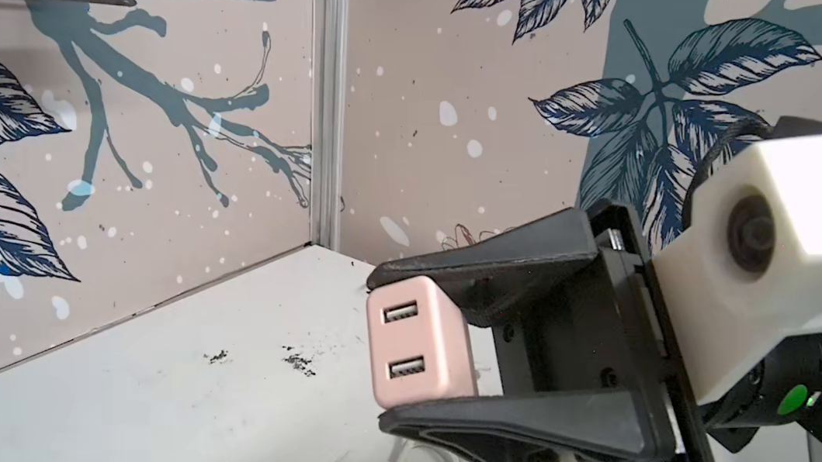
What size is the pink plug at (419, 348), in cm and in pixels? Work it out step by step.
Physical span ≈ 3.8 cm
Edge pixels: (409, 278), (427, 401)
Apparent span = √((427 - 409)² + (401 - 278)²) = 124 px
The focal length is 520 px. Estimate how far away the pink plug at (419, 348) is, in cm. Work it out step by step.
Depth = focal length · physical span / apparent span = 520 · 3.8 / 124 = 15.9 cm
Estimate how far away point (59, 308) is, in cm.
62.0
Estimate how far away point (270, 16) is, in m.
0.747
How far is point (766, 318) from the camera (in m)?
0.132
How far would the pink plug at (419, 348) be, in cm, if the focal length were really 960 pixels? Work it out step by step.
Depth = focal length · physical span / apparent span = 960 · 3.8 / 124 = 29.4 cm
